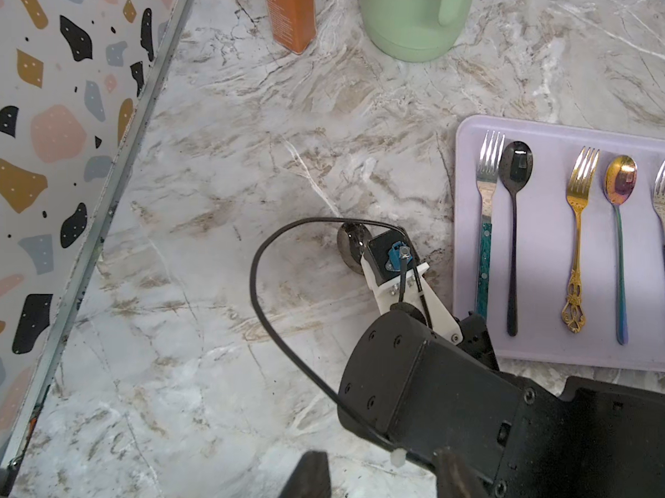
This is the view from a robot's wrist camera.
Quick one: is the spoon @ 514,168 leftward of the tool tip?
no
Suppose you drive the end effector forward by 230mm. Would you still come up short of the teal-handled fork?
yes
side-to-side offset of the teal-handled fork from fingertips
right by 124mm
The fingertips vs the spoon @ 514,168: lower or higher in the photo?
lower
